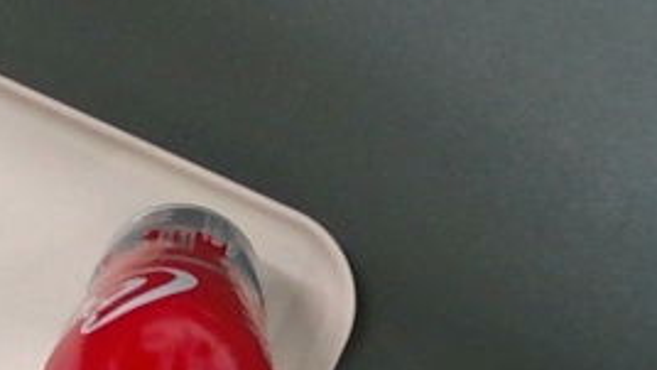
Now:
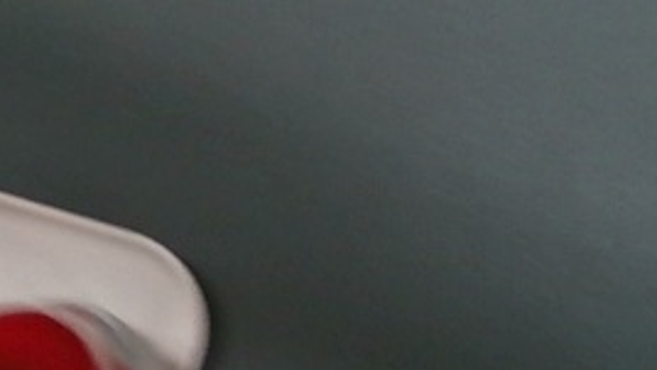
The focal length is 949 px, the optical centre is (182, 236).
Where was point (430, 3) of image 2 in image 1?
[635, 10]
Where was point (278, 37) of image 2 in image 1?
[470, 25]
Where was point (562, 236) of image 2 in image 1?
out of view
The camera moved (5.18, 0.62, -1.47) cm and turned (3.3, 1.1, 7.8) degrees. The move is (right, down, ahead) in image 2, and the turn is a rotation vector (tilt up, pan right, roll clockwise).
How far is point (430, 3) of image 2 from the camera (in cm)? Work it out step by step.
Same point in image 1: (635, 10)
Lens distortion: small
Corrected for the turn = (635, 10) rotated by (-3.3, -1.1, -7.8) degrees = (577, 12)
Disparity in x = 577 - 430 = 147 px
Pixels from centre = 577 - 182 = 395 px
Depth = (focal length * move right - pixels from centre * move ahead) / disparity = (949 * 5.18 - 395 * (-1.47)) / 147 = (4915.82 - (-580.65)) / 147 = 5496.47 / 147 = 37.4 cm
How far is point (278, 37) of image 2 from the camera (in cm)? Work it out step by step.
Same point in image 1: (470, 25)
Lens distortion: small
Corrected for the turn = (470, 25) rotated by (-3.3, -1.1, -7.8) degrees = (420, 47)
Disparity in x = 420 - 278 = 142 px
Pixels from centre = 420 - 182 = 238 px
Depth = (focal length * move right - pixels from centre * move ahead) / disparity = (949 * 5.18 - 238 * (-1.47)) / 142 = (4915.82 - (-349.86)) / 142 = 5265.68 / 142 = 37.1 cm
